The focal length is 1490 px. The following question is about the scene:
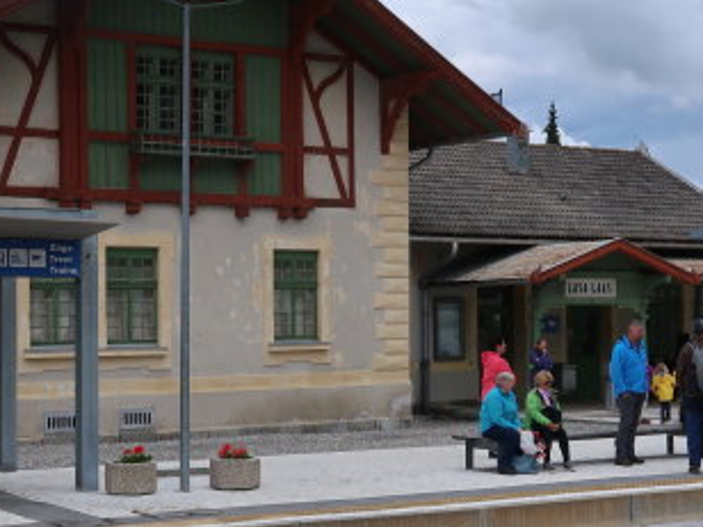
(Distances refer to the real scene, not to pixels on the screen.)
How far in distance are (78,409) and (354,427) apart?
9026mm

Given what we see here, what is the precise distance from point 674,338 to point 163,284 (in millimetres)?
12733

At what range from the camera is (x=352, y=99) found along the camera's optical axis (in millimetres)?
23787

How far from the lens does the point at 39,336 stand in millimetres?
21065

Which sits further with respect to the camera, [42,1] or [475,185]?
[475,185]

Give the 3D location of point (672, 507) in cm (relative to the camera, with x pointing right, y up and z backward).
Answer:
(295, -225, -1373)

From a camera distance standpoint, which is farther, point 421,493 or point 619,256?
point 619,256

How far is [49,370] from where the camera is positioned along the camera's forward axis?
20.9 meters

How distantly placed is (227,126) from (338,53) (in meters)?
2.35

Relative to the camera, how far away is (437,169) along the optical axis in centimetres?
2951

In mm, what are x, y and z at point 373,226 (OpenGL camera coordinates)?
(345, 583, -23901)

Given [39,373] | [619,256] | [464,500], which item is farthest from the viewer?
[619,256]

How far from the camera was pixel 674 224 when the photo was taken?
31.2m

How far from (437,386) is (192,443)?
23.1ft

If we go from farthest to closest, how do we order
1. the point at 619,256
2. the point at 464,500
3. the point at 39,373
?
the point at 619,256, the point at 39,373, the point at 464,500

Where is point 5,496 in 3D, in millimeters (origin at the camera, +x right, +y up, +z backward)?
(-3354, -2256, -14237)

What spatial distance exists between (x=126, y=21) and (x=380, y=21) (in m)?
3.86

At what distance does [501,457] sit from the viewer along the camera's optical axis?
16180mm

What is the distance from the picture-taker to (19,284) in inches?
812

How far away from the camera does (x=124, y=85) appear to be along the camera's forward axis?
855 inches

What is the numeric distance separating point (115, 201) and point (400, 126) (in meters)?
5.17

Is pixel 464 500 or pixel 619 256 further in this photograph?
pixel 619 256

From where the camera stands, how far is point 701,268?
28.7 metres
